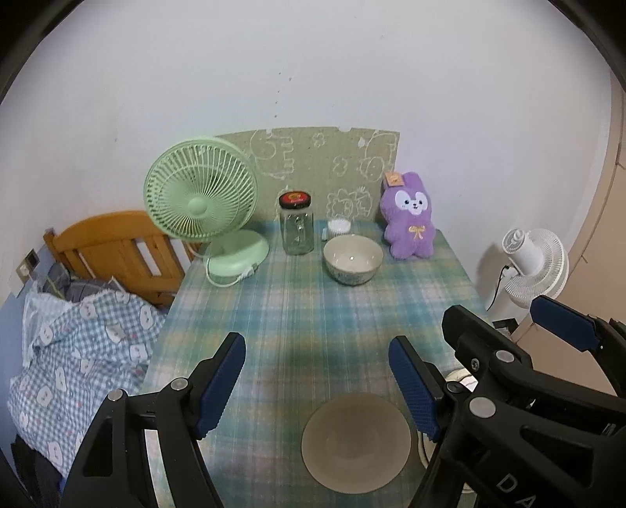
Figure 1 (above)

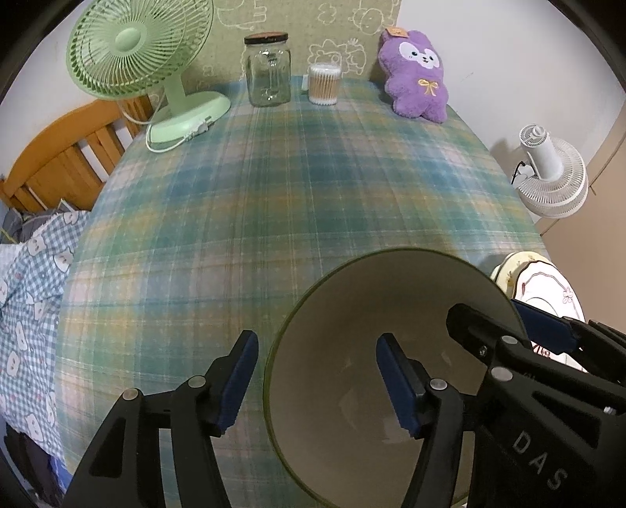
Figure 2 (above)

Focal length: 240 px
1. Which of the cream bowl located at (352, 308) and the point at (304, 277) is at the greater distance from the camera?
point at (304, 277)
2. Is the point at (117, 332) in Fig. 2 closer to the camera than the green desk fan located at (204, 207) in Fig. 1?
Yes
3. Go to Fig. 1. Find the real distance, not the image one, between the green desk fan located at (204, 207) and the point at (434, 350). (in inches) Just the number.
19.0
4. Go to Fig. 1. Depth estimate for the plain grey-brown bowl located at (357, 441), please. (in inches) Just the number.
9.5
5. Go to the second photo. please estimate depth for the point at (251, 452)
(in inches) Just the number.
5.8
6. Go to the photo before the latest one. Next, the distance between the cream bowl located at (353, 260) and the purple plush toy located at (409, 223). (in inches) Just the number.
6.6
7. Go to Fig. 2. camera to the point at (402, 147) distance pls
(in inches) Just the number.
12.2
